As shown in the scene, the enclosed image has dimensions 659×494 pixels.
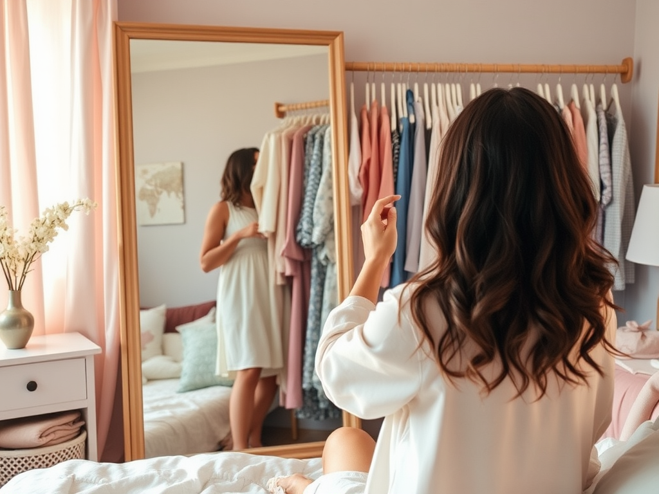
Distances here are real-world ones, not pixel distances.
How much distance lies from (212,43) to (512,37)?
4.57ft

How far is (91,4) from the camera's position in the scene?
266 cm

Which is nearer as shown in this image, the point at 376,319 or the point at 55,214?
the point at 376,319

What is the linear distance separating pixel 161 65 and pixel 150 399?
132 cm

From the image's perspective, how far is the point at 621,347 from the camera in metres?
2.56

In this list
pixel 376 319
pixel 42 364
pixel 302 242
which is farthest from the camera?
pixel 302 242

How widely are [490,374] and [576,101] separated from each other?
2300mm

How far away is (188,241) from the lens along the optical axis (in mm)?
2748

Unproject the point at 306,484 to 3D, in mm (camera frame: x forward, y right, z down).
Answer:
(1664, -56, 577)

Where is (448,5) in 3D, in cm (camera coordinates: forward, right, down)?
(311, 54, -110)

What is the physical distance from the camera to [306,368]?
290cm

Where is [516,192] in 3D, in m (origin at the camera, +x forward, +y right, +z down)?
(1.04, 0.28, -0.08)

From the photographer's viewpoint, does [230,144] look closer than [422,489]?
No

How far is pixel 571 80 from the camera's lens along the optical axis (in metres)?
3.20

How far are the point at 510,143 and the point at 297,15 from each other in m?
2.15

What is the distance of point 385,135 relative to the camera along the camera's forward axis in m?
2.92

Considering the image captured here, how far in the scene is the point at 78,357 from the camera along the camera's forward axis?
2.41 metres

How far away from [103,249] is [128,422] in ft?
2.25

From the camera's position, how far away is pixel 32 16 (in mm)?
2689

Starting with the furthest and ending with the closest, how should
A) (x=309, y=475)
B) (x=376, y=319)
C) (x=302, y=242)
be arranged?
(x=302, y=242) > (x=309, y=475) > (x=376, y=319)

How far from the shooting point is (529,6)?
3.17m

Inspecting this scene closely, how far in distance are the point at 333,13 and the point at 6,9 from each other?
132cm

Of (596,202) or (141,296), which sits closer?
(596,202)
